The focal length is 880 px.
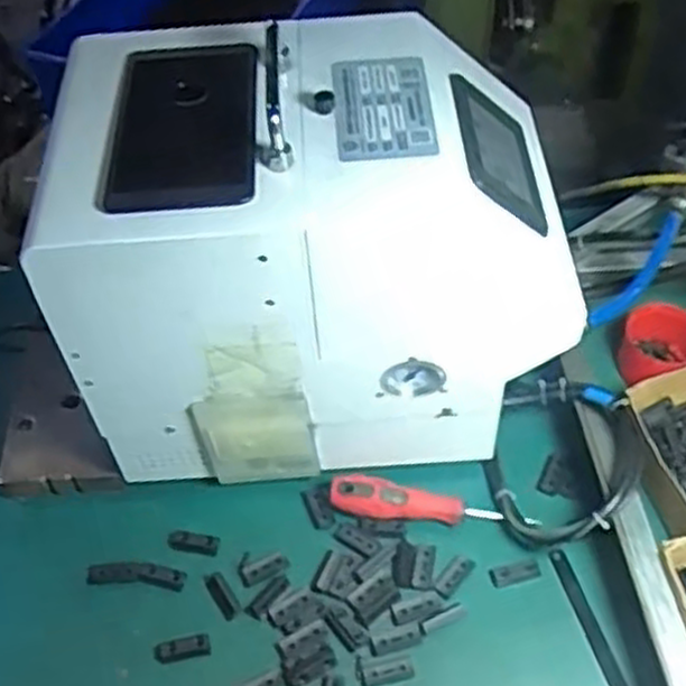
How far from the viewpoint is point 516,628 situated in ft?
2.15

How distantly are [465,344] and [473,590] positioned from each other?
19.6 centimetres

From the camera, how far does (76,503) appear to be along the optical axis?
73.3cm

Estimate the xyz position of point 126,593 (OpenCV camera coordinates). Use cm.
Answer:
(-16.8, 19.4, 68.0)

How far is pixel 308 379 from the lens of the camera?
625 millimetres

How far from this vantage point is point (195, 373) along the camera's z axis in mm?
614

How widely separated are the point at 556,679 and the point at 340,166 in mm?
388

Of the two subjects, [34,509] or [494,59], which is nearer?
[34,509]

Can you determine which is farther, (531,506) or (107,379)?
(531,506)

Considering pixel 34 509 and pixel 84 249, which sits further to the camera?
pixel 34 509

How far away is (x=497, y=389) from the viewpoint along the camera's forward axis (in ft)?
2.12

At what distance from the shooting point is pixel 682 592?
0.61m

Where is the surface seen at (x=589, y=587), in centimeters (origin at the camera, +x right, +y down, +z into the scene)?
(18.3, 18.2, 65.6)

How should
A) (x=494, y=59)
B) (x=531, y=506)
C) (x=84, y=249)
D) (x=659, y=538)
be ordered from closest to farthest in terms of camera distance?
(x=84, y=249)
(x=659, y=538)
(x=531, y=506)
(x=494, y=59)

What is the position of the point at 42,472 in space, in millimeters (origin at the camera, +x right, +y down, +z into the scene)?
(-251, 108, 733)

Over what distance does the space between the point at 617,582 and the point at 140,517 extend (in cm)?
37.3

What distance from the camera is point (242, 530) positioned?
2.317 ft

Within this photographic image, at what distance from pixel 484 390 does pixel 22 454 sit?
39.4cm

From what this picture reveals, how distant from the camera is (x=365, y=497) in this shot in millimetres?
696

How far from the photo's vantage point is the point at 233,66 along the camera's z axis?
624 millimetres

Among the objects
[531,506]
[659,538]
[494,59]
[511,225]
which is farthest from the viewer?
[494,59]

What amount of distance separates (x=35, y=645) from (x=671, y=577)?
1.546 feet

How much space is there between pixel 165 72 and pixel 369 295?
0.23 metres
